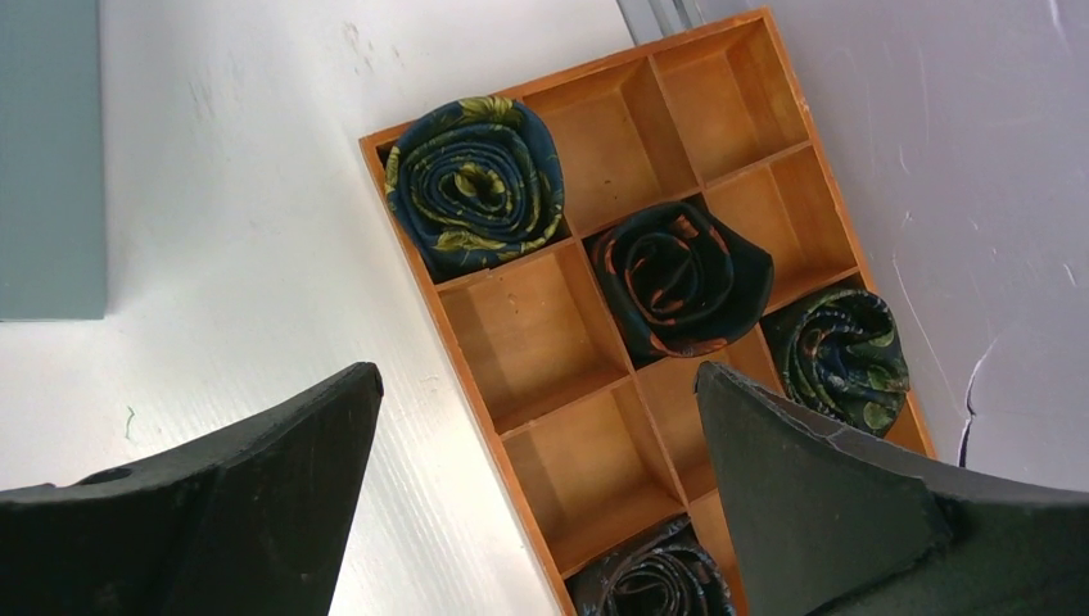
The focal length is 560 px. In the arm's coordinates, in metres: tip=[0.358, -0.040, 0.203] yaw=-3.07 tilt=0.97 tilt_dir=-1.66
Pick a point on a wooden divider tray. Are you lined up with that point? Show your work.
Wooden divider tray: pixel (561, 410)
Going straight down, the gripper lands at: (468, 356)
Gap right in the picture: about 0.047 m
Gap up in the picture: about -0.029 m
Picture right, in the arm's axes = (cos(yaw), sin(yaw)) = (cos(-3.07), sin(-3.07)) = (-0.997, -0.072)
Picture up, in the arm's axes = (-sin(yaw), cos(yaw)) = (0.072, -0.997)
Move = gap right * picture right + gap up * picture up = 0.047 * (-0.997, -0.072) + (-0.029) * (0.072, -0.997) = (-0.049, 0.026) m
Target = tip + move = (0.358, -0.040) + (-0.049, 0.026) = (0.309, -0.014) m
Distance to move = sqrt((-0.049)^2 + 0.026^2) = 0.055 m
Lined up (within 0.02 m)? 0.055 >= 0.02, so no
